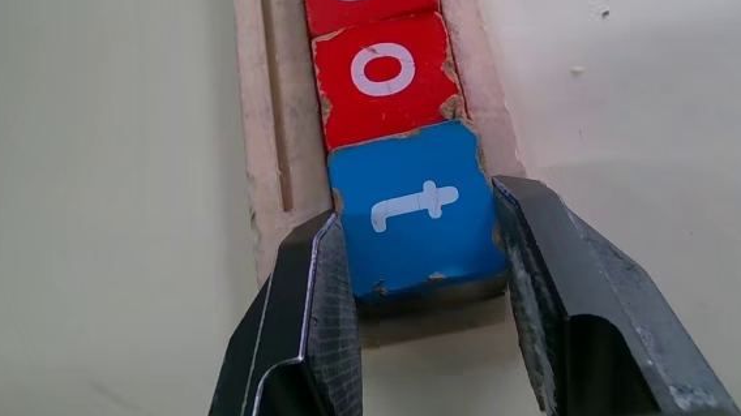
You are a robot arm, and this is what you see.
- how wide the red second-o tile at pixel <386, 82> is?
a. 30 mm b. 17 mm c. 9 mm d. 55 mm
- a
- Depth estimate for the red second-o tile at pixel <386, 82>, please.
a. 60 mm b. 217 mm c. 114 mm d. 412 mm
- c
